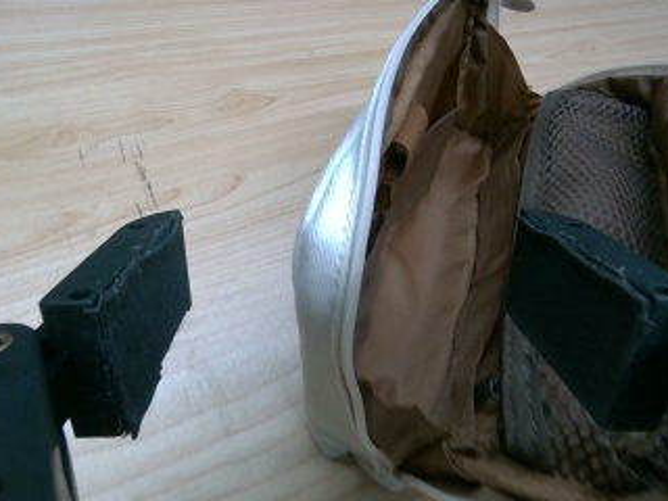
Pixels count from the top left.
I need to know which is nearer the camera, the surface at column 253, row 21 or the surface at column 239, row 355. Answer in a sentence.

The surface at column 239, row 355 is nearer.

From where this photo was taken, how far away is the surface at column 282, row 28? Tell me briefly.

Somewhere near 0.348 m.

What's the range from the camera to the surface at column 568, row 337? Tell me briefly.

Around 0.087 m.

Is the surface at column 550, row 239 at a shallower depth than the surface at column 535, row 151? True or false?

true

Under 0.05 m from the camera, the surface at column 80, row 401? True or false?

false

